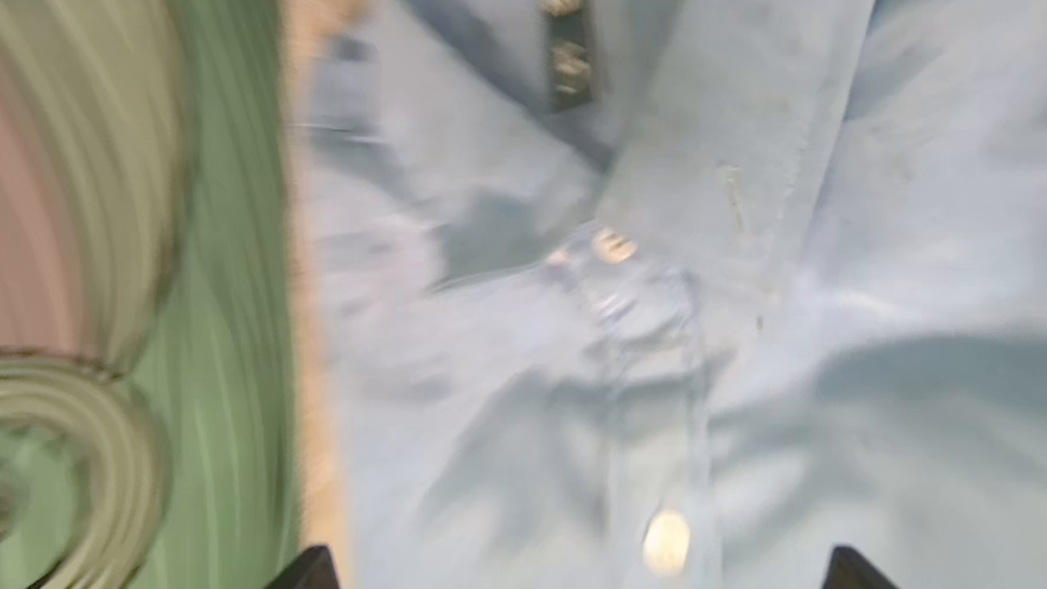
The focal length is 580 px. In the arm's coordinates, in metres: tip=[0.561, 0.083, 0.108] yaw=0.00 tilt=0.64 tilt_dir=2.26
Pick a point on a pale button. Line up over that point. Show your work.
Pale button: pixel (665, 539)
Where the gripper would land: (681, 441)
Gap right in the image ≈ -0.003 m
Gap up in the image ≈ -0.023 m
Image right, in the arm's axes = (cos(yaw), sin(yaw)) = (cos(0.00), sin(0.00)) = (1.000, 0.000)
Image up, in the arm's axes = (-sin(yaw), cos(yaw)) = (0.000, 1.000)
Move = gap right · image right + gap up · image up = -0.003 · (1.000, 0.000) + (-0.023) · (0.000, 1.000) = (-0.003, -0.023) m
New position = tip + move = (0.561, 0.083) + (-0.003, -0.023) = (0.558, 0.060) m
Length of the move = √((-0.003)² + (-0.023)²) = 0.023 m
Lined up already (within 0.02 m)? 0.023 ≥ 0.02, so no
